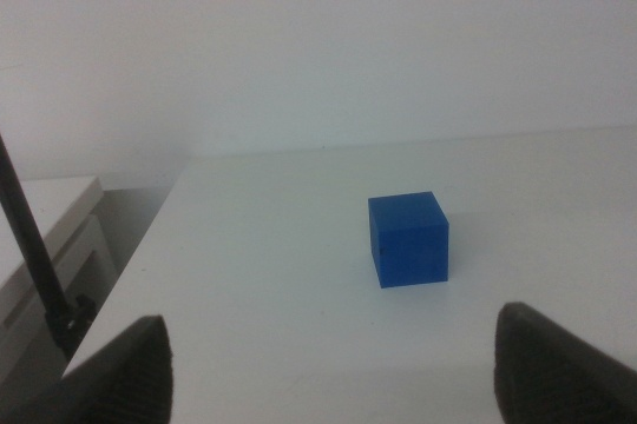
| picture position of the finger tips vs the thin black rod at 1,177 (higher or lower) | lower |
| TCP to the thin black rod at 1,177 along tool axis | 32.0 cm |
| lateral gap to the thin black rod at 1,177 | 26.3 cm left |
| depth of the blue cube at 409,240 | 37.8 cm |
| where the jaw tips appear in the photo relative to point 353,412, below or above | above |
